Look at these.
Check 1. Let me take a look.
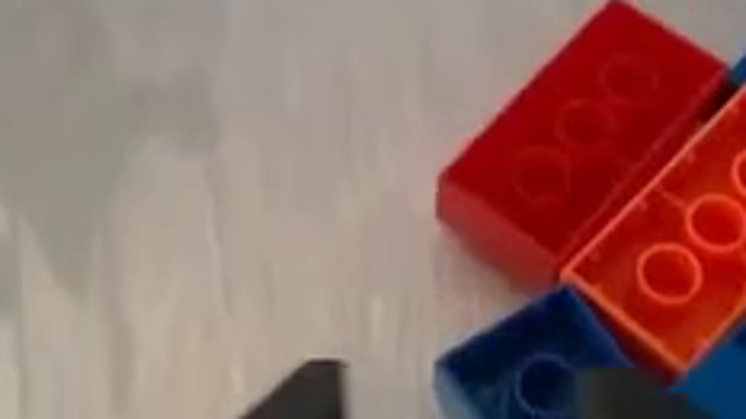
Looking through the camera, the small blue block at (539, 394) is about 0.20 metres away.
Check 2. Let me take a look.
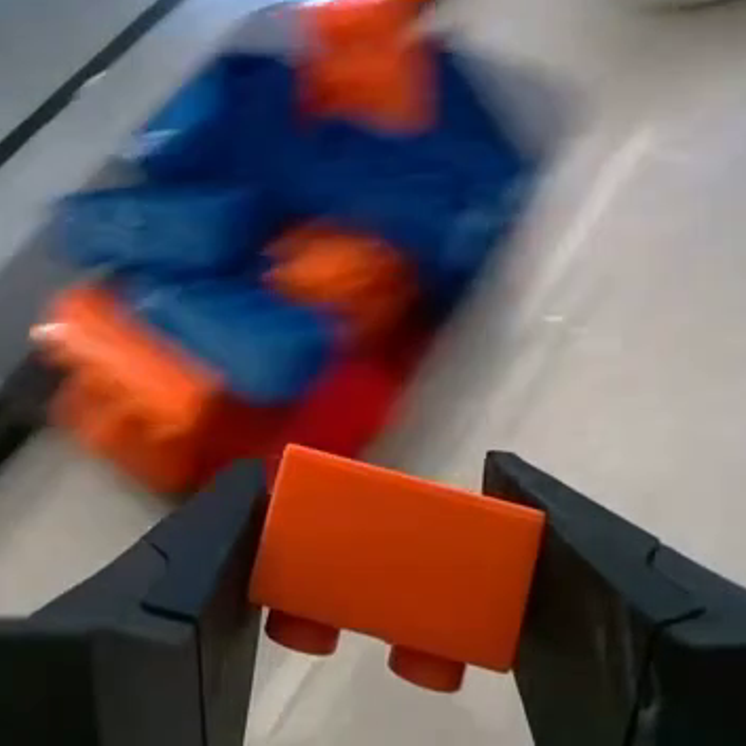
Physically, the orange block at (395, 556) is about 0.03 metres in length.
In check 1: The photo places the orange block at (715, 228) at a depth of 0.22 metres.
